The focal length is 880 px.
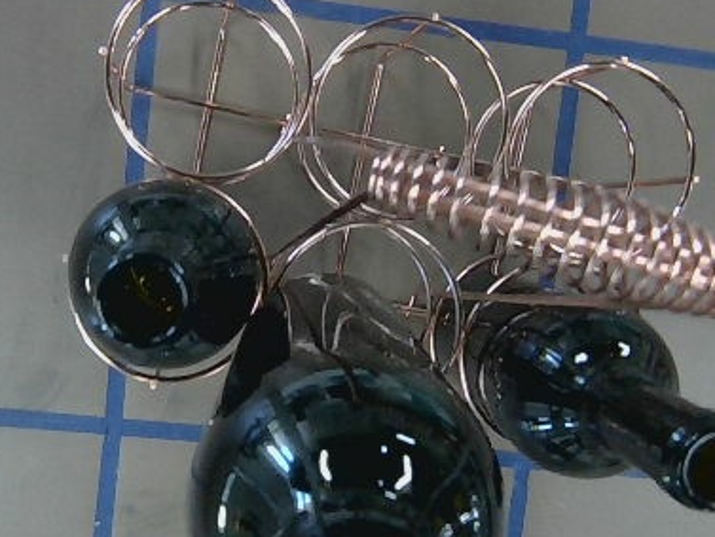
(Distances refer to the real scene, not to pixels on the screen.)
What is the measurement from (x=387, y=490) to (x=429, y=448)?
16 mm

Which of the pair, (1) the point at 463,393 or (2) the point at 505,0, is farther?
(2) the point at 505,0

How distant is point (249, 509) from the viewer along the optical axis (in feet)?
0.594

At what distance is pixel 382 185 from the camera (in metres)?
0.176

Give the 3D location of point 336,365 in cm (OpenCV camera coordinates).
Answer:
(-0.5, 2.3, 20.6)

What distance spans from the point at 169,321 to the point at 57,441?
0.286m

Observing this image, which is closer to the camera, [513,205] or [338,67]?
[513,205]

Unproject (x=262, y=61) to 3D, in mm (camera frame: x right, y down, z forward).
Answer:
(-52, -112, 477)

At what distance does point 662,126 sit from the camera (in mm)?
513

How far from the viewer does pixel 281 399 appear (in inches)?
7.66

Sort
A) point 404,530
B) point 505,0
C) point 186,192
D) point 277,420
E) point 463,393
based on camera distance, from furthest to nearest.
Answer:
point 505,0
point 463,393
point 186,192
point 277,420
point 404,530

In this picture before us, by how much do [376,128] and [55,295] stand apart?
19.9 centimetres

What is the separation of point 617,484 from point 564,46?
257 millimetres

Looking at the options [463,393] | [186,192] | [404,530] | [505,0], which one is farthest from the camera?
[505,0]

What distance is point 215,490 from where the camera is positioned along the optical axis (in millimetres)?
189

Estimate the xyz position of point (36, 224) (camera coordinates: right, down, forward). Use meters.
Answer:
(-0.174, -0.024, 0.466)

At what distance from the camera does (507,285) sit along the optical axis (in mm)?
427

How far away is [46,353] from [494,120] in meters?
0.280

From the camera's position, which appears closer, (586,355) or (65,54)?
(586,355)

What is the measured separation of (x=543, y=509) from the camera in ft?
1.709

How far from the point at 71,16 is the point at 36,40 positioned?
22 millimetres

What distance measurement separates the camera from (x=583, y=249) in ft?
0.565

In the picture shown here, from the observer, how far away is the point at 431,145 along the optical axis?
1.621ft
